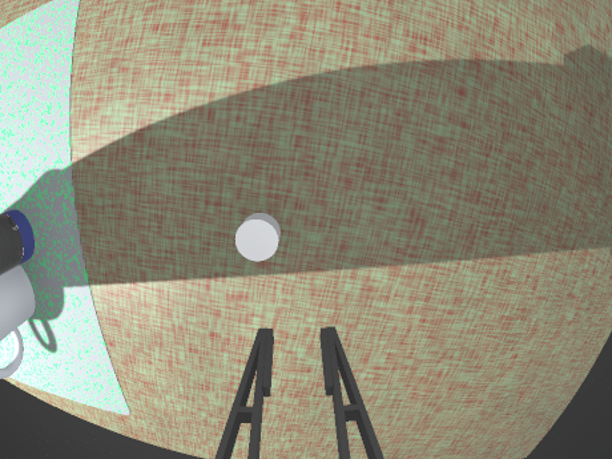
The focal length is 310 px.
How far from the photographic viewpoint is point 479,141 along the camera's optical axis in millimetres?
185

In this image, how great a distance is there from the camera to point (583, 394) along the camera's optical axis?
111.2 centimetres

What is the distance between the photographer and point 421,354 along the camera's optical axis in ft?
0.74

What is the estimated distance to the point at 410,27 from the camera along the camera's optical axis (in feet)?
0.54

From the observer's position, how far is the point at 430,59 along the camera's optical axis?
0.562ft

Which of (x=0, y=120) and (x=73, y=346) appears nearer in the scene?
(x=0, y=120)

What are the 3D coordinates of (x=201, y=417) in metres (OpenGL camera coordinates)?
(-0.097, -0.175, -0.243)

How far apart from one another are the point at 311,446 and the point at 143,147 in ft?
0.99

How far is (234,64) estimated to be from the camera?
0.564 ft

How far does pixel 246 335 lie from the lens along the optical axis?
0.22 m

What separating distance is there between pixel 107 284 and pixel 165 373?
0.302 feet

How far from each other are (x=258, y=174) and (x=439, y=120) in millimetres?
122

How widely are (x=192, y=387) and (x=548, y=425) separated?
450 millimetres

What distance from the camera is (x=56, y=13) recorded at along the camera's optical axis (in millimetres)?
149

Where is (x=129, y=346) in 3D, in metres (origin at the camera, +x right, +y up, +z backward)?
(-0.150, -0.098, -0.223)
